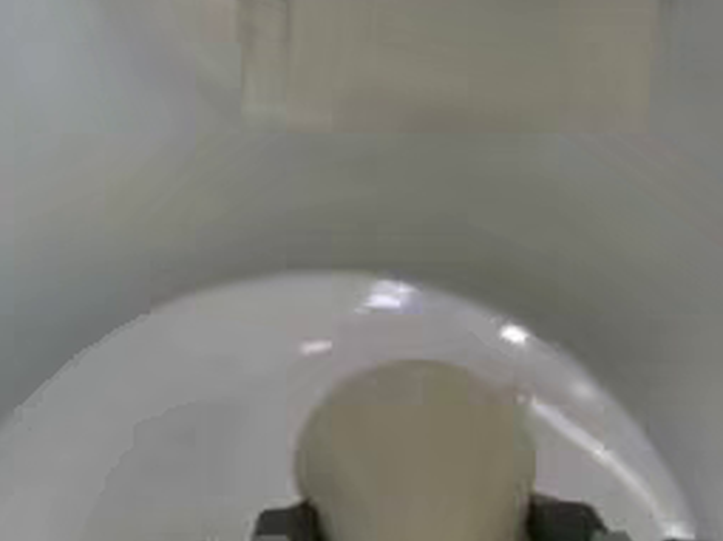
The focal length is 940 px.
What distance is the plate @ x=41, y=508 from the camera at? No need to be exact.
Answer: 34 centimetres
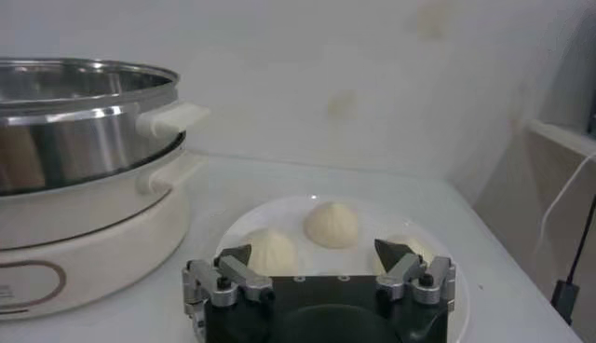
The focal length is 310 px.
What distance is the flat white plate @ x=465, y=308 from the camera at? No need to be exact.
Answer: 34 centimetres
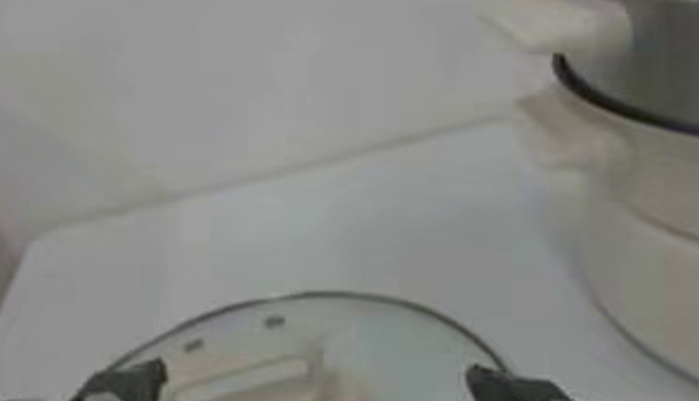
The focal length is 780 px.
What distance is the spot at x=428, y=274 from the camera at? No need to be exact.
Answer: 54 centimetres
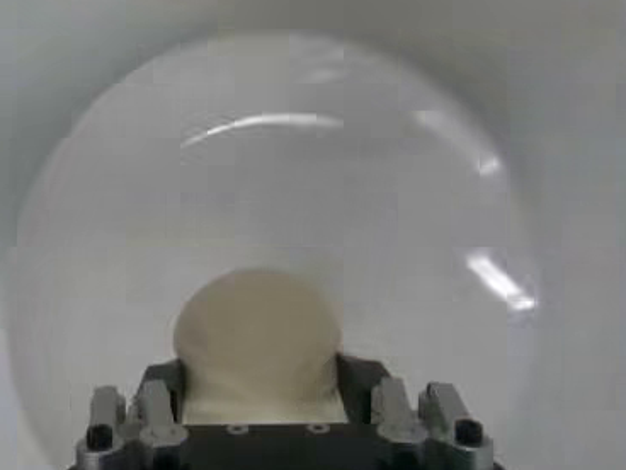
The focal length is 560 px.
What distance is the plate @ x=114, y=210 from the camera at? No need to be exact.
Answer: 30 centimetres
